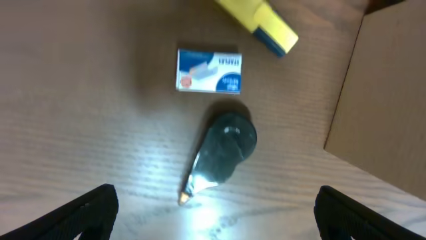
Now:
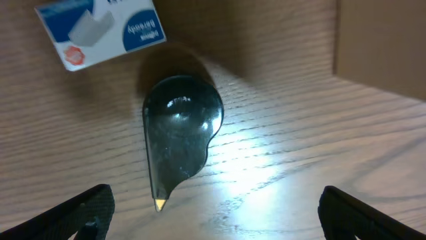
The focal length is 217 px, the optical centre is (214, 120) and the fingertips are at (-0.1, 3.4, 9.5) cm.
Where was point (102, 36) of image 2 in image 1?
[207, 77]
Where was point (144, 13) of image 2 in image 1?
[235, 75]
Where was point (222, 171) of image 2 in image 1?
[232, 191]
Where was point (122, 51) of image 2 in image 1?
[213, 89]
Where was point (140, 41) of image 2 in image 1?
[226, 88]
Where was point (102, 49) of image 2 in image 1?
[202, 83]
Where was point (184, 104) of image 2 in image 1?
[235, 133]
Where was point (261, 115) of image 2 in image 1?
[271, 159]
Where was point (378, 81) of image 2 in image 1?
[357, 159]
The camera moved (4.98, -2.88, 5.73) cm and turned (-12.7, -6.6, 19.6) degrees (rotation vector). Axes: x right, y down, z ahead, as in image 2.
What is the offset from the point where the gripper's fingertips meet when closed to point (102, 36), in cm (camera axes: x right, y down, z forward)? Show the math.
Same point in image 1: (207, 77)
Lens distortion: small
Without the rotation = (207, 77) rotated by (12.7, 6.6, -19.6) degrees = (208, 26)
Disparity in x = 208 - 102 = 106 px
Pixels from centre = 208 - 214 = -6 px
Depth = (focal length · move right - pixels from centre · move ahead) / disparity = (217 · 4.98 - (-6) · 5.73) / 106 = (1080.66 - (-34.38)) / 106 = 1115.04 / 106 = 10.5 cm
Right of the camera = (x - centre x) · depth / focal length = (102 - 214) · 10.5 / 217 = -5.4 cm
Down from the camera = (y - centre y) · depth / focal length = (36 - 120) · 10.5 / 217 = -4.1 cm
From the fingertips = (right, down, depth) - fingertips = (-5.4, -4.1, 10.5) - (-0.1, 3.4, 9.5) = (-5.3, -7.5, 1.0) cm
If I closed now, would that point be between the fingertips? no
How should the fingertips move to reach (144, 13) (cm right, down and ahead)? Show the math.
Same point in image 1: (235, 75)
Lens distortion: small
Without the rotation = (235, 75) rotated by (12.7, 6.6, -19.6) degrees = (236, 12)
Disparity in x = 236 - 144 = 92 px
Pixels from centre = 236 - 214 = 22 px
Depth = (focal length · move right - pixels from centre · move ahead) / disparity = (217 · 4.98 - 22 · 5.73) / 92 = (1080.66 - 126.06) / 92 = 954.6 / 92 = 10.4 cm
Right of the camera = (x - centre x) · depth / focal length = (144 - 214) · 10.4 / 217 = -3.4 cm
Down from the camera = (y - centre y) · depth / focal length = (13 - 120) · 10.4 / 217 = -5.1 cm
From the fingertips = (right, down, depth) - fingertips = (-3.4, -5.1, 10.4) - (-0.1, 3.4, 9.5) = (-3.3, -8.5, 0.9) cm
If I closed now, would that point be between the fingertips? no
